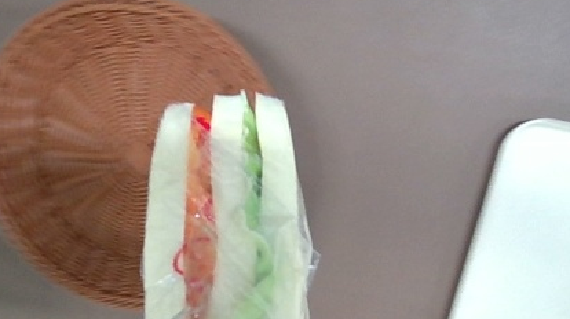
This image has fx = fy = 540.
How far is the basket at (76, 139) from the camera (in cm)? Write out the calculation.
True size: about 28.1 cm
Edges: (25, 255), (176, 2)
Size in the image = sqrt((176 - 25)^2 + (255 - 2)^2) = 295 px
Distance from the camera = focal length * true size / size in the image = 540 * 28.1 / 295 = 51.4 cm
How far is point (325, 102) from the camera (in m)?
0.517
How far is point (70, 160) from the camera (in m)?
0.539
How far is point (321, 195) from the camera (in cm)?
54.2
